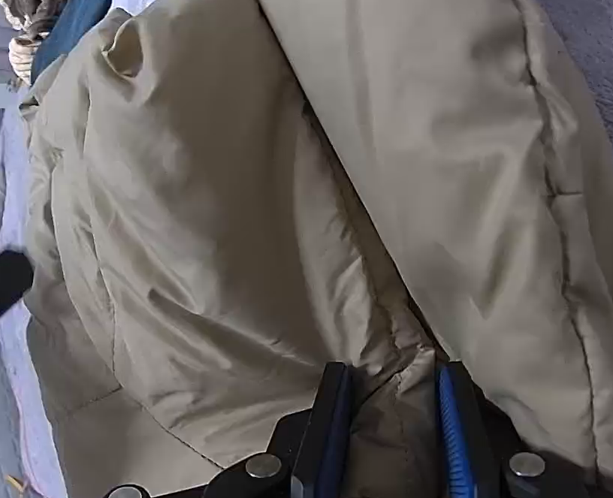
**Question:** Depth ordering question: the beige jacket at pixel (333,172) in front of the surface at (539,357) relative to the camera?
**Answer:** No

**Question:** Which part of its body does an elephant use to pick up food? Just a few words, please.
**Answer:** Its trunk

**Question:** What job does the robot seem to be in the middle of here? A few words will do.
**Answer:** Handling or folding a padded garment

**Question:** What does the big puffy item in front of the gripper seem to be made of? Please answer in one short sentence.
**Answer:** It seems to be made of a smooth, padded synthetic fabric.

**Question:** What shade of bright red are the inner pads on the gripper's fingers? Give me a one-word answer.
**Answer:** Blue

**Question:** Estimate the camera's range to the surface at (297,189).
**Answer:** Approx. 132 mm

